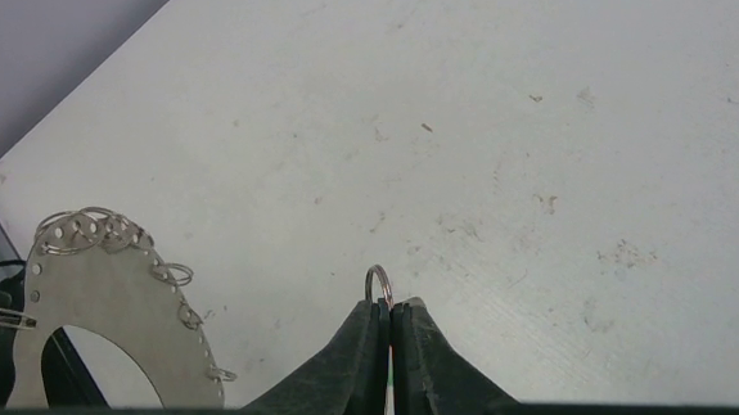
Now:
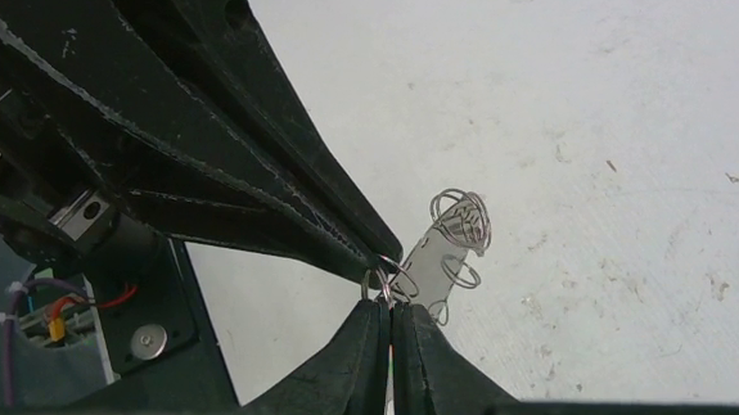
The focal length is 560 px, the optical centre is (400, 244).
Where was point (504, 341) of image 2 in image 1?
hidden
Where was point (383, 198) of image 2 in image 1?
[234, 234]
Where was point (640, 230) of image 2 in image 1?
[466, 177]
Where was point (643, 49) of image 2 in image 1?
[430, 12]
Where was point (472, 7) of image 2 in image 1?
[273, 32]
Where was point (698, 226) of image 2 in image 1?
[516, 153]
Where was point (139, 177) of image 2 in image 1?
moved
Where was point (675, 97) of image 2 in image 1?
[468, 44]
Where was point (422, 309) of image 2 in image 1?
on the gripper
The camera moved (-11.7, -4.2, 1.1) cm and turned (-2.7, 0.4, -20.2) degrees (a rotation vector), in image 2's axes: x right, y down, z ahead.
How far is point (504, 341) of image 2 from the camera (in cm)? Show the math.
In image 1: hidden, so can't triangulate
Depth ≈ 40.5 cm
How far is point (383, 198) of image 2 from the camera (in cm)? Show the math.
In image 1: (234, 234)
Lens distortion: small
Without the rotation = (234, 234) rotated by (2.7, -0.4, 20.2) degrees = (247, 150)
Disparity in x = 247 - 383 = -136 px
Pixels from centre = 247 - 400 = -153 px
Depth = (focal length * move right - pixels from centre * move ahead) / disparity = (560 * (-11.7) - (-153) * 1.1) / (-136) = (-6552 - (-168.3)) / (-136) = -6383.7 / (-136) = 46.9 cm
